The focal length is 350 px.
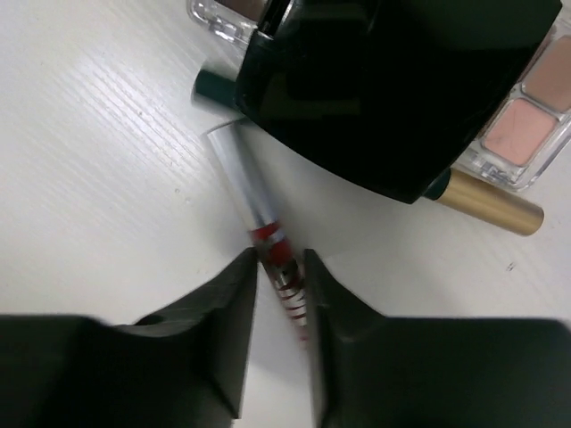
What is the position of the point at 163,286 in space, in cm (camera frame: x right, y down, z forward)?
(-6.0, 3.5, 16.0)

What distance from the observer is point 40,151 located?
0.450 feet

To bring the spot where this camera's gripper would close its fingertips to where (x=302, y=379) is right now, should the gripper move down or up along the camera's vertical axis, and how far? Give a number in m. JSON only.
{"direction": "down", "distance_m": 0.067}

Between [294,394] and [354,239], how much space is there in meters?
0.097

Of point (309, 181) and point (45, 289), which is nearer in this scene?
point (309, 181)

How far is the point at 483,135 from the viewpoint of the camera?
4.91 inches

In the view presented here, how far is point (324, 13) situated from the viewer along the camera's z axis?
8.8cm

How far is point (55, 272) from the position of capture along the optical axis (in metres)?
0.161

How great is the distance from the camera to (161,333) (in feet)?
0.199

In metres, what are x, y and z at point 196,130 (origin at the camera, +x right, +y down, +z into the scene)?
(-0.036, -0.030, 0.131)

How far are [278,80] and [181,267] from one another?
9.7cm

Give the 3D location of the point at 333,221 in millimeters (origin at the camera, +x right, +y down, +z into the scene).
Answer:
(16, 4, 143)

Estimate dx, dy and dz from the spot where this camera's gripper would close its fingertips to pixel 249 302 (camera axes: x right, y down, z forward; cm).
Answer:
(-1.0, 1.4, -2.2)

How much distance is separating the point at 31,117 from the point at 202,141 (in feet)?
0.217

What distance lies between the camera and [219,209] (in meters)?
0.143

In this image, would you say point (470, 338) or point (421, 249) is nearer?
point (470, 338)

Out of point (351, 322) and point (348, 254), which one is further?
point (348, 254)

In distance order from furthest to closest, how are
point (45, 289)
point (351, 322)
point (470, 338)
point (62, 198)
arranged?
point (45, 289) → point (62, 198) → point (351, 322) → point (470, 338)

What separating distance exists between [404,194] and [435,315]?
8.1 centimetres

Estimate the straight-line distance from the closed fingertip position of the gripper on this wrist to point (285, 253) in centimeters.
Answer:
1.0

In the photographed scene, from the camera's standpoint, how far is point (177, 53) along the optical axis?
0.120 m

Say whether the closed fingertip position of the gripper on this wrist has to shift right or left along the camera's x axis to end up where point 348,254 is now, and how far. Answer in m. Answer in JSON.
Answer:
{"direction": "right", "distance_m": 0.029}

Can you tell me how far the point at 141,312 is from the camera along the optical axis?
0.168 meters

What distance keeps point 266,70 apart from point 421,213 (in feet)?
0.273

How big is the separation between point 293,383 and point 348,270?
74 millimetres

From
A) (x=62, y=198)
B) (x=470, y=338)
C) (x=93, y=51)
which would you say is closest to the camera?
(x=470, y=338)

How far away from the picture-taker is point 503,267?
0.482ft
